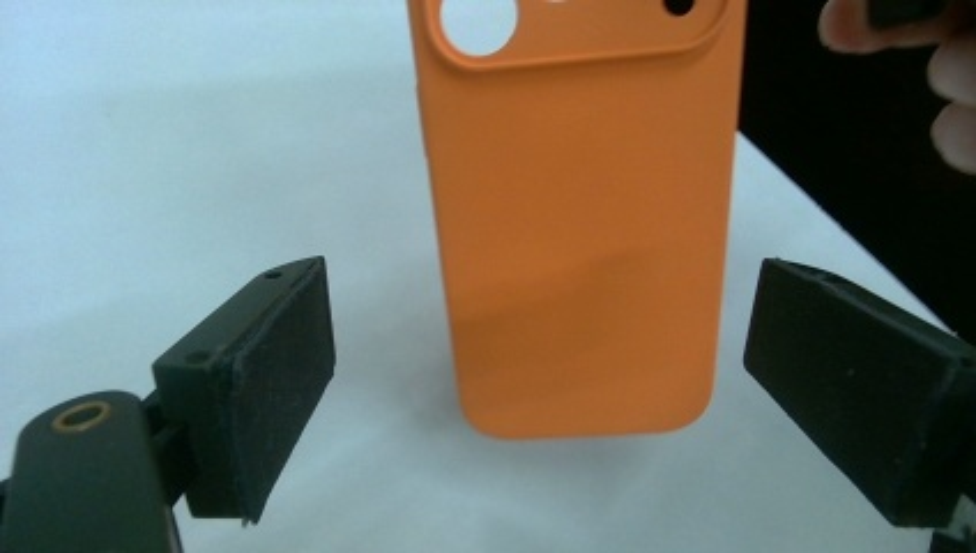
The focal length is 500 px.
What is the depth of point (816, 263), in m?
0.347
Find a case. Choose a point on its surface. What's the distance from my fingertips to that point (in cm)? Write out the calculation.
Where the fingertips would meet: pixel (532, 285), depth ~ 11.2 cm
Case: pixel (581, 231), depth ~ 12.7 cm
Forward = object depth - fingertip depth = 12.7 - 11.2 = 1.5 cm
Right of the fingertips ~ 1.4 cm
Down from the fingertips ~ -1.3 cm
Distance = sqrt(forward**2 + right**2 + down**2) = sqrt(1.5**2 + 1.4**2 + (-1.3)**2) = 2.4 cm
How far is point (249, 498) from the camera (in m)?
0.067
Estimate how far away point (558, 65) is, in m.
0.113
